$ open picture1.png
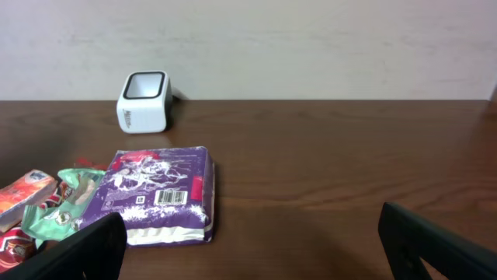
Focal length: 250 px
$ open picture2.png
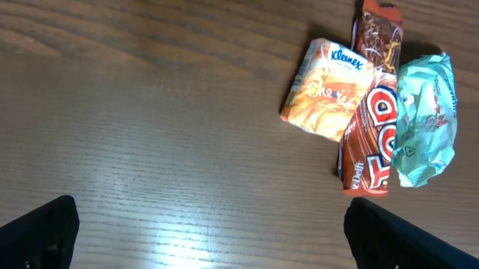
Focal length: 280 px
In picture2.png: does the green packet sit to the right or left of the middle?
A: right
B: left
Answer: A
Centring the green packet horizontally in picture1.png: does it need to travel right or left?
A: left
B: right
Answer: B
